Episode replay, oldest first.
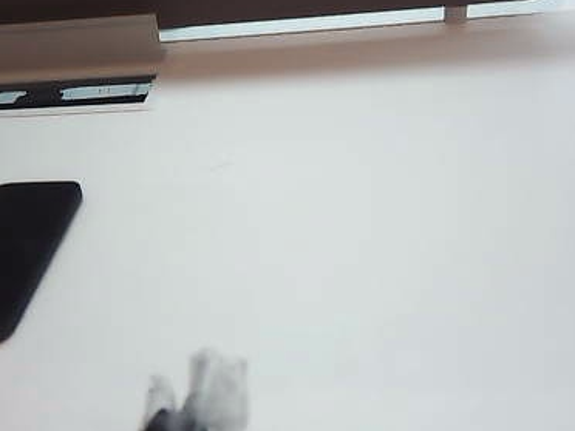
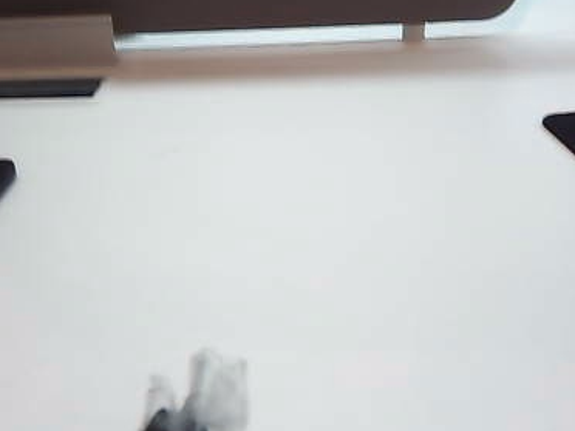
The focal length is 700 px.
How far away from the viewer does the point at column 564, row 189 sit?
That's 48.2 cm.
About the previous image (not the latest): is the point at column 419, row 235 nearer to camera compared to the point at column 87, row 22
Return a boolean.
true
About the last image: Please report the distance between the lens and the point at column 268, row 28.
74.3 cm or so.
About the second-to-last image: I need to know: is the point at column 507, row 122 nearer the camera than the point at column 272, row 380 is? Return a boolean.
false
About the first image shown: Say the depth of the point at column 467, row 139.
It's about 58.4 cm away.
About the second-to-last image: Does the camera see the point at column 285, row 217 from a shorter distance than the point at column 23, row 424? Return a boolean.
false
